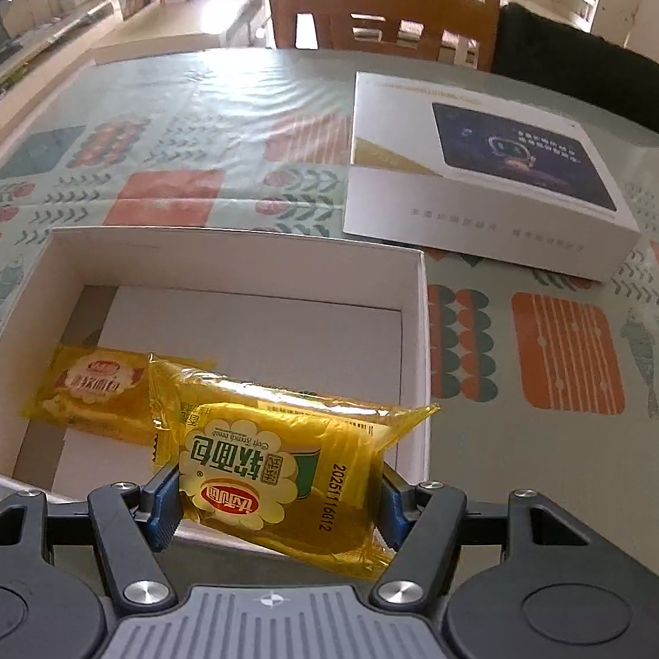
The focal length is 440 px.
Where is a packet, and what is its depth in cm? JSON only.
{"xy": [283, 471], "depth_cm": 11.1}
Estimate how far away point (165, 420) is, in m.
0.14
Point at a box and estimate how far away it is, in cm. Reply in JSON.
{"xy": [451, 167], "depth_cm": 27.5}
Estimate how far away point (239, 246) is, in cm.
26.3
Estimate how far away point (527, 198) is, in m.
0.26
